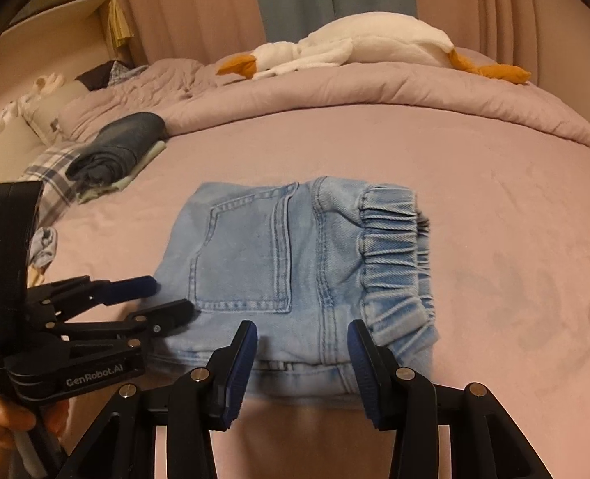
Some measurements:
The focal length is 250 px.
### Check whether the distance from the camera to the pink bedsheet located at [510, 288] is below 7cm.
No

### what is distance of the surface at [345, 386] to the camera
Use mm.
112mm

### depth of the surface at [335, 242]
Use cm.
14.2cm

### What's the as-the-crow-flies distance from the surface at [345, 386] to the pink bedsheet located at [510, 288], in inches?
5.7in

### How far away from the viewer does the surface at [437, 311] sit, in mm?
141mm

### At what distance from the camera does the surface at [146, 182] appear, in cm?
39.8cm

